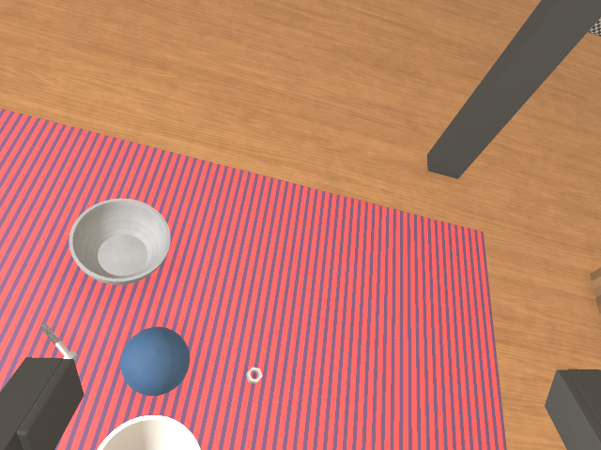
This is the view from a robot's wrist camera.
Q: how far forward must the claw go to be level with the bolt
Measure in inches. Number only.
A: 9.4
Q: Please say distance from gripper finger tip until the nut. Measure in inches. Number only.
A: 14.5
Q: How far must the arm move sideways so the gripper is aligned with the point at (36,262)? Measure in inches. Number only. Use signs: + is right.
A: -10.3
